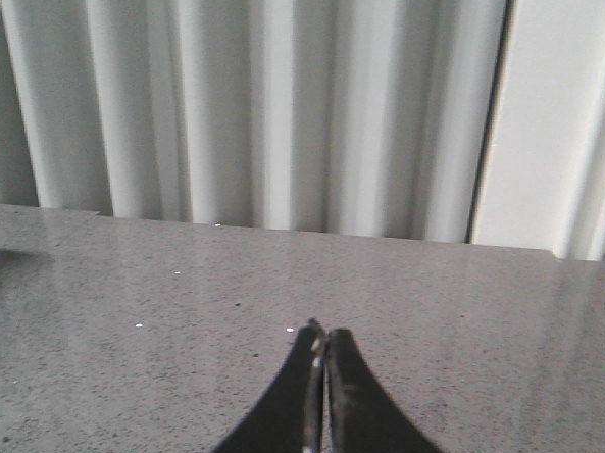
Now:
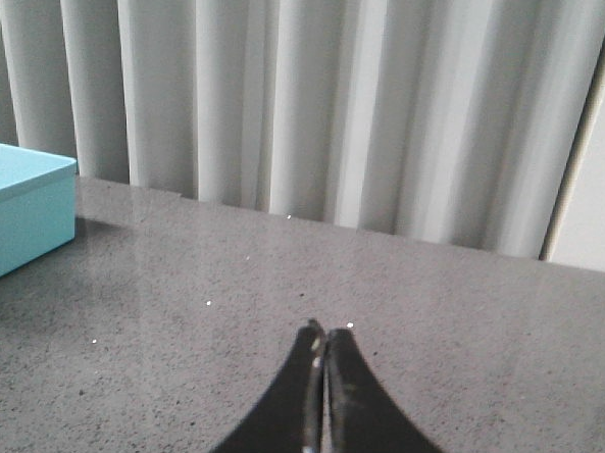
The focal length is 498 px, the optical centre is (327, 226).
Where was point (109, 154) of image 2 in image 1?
[13, 177]
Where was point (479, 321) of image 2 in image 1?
[415, 310]
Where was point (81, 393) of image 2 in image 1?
[5, 440]
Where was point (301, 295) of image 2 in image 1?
[237, 305]
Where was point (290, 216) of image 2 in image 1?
[218, 225]
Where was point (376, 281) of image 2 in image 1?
[313, 281]
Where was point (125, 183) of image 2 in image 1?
[36, 206]
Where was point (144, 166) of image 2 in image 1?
[54, 186]
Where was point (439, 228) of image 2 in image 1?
[369, 221]
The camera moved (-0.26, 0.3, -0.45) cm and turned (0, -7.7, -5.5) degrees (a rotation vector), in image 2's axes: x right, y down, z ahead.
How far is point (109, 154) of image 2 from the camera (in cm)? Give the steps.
Match in image 1: (13, 177)
Lens distortion: small
Corrected for the turn = (13, 177) rotated by (0, 7.7, 5.5) degrees = (105, 156)
Parallax in x = 105 - 109 = -4 px, too small to triangulate
Estimated depth ≈ 82.9 cm
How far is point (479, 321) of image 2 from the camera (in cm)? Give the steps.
Match in image 1: (415, 310)
Lens distortion: small
Corrected for the turn = (415, 310) rotated by (0, 7.7, 5.5) degrees = (477, 324)
Parallax in y = 324 - 321 = 3 px, too small to triangulate
Estimated depth ≈ 55.2 cm
